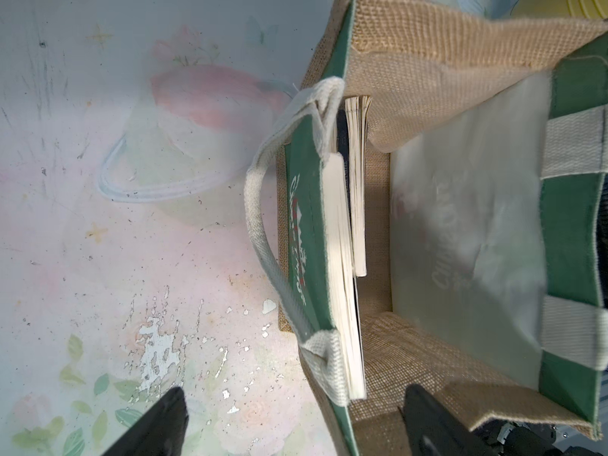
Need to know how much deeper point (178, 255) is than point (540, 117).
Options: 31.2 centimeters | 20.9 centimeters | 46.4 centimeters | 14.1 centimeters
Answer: 14.1 centimeters
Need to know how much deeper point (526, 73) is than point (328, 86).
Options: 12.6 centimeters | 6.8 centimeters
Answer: 6.8 centimeters
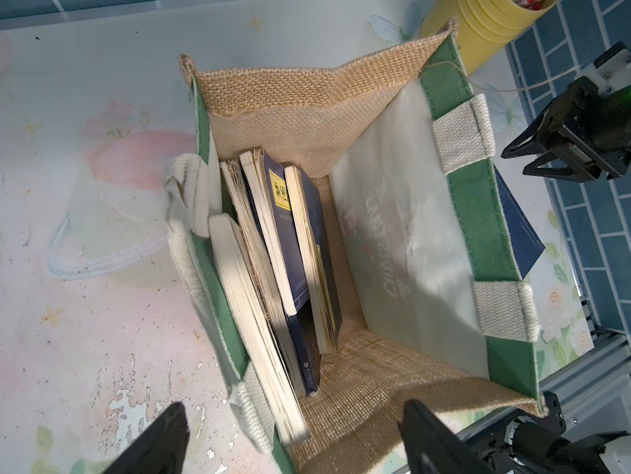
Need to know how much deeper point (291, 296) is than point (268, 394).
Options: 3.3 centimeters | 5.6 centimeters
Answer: 5.6 centimeters
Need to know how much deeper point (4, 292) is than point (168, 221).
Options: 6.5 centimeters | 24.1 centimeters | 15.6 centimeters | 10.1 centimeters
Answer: 15.6 centimeters
